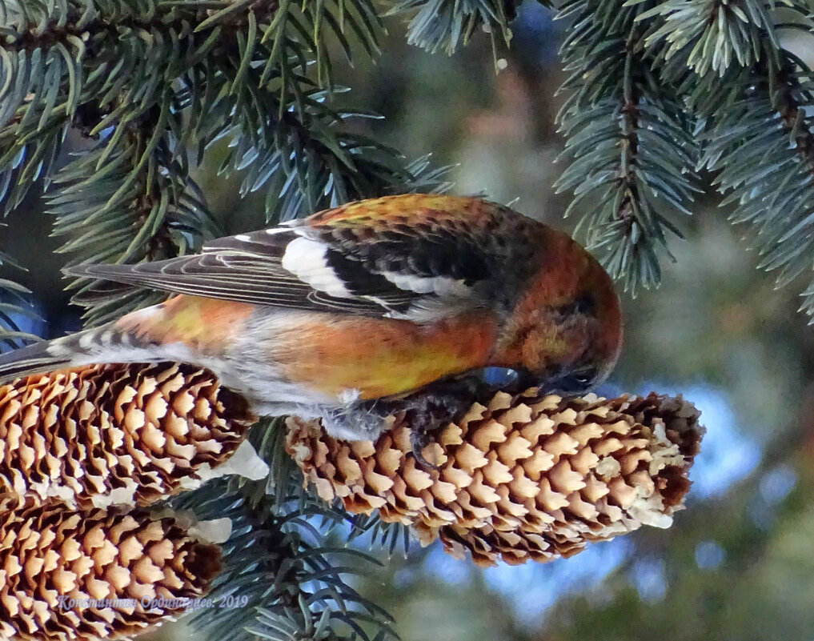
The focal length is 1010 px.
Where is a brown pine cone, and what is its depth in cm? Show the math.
Pixel: (518, 474)
Edge pixels: (306, 481), (690, 464)
Span in the image = √((690 - 306)² + (481 - 464)²) = 384 px
Physical span ≈ 7.8 cm
Distance = focal length · physical span / span in the image = 1010 · 7.8 / 384 = 20.5 cm
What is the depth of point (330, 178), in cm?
25.0
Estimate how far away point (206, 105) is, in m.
0.224
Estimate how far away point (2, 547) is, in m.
0.215
